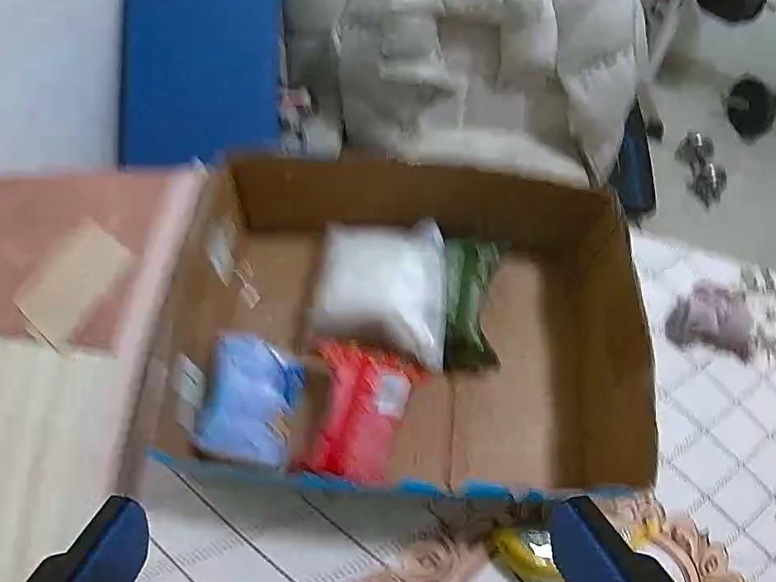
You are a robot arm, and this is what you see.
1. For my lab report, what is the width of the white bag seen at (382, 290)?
10.2 centimeters, roughly.
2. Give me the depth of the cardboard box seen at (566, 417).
It's 40.5 centimeters away.
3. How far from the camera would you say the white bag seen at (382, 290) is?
It's roughly 37.9 centimeters from the lens.
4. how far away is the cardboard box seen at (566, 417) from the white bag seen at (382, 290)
Around 19.3 centimeters.
